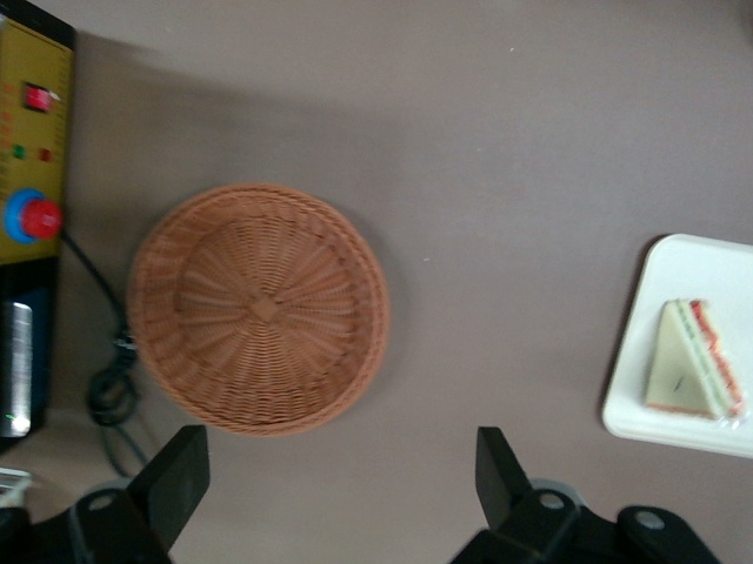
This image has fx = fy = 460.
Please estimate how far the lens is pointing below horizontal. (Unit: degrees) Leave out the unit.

80

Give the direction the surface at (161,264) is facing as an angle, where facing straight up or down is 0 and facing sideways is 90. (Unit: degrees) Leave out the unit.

59

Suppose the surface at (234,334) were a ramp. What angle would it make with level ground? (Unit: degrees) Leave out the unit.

3

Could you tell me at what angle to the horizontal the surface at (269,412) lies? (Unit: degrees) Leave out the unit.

49

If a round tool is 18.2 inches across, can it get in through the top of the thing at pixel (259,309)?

No

